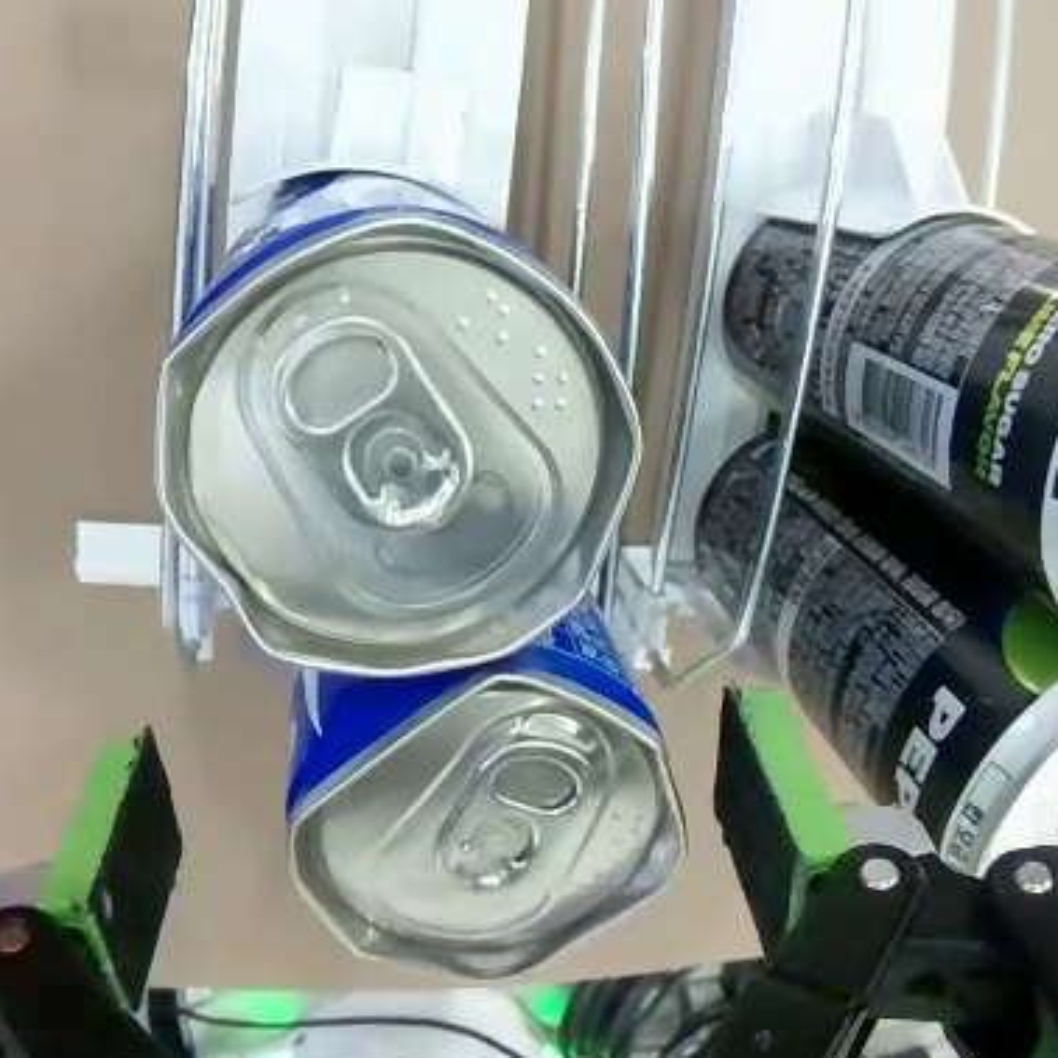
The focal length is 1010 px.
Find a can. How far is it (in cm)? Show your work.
Position in the image: (488, 810)
Endpoints: (291, 852), (666, 761)
Span in pixels = √((666 - 291)² + (852 - 761)²) = 386 px
True span ≈ 4.9 cm
Distance from the camera = focal length × true span / span in pixels = 1010 × 4.9 / 386 = 12.8 cm
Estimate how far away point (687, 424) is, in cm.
25.2
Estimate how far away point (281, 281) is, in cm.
9.5
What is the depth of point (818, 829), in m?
0.105
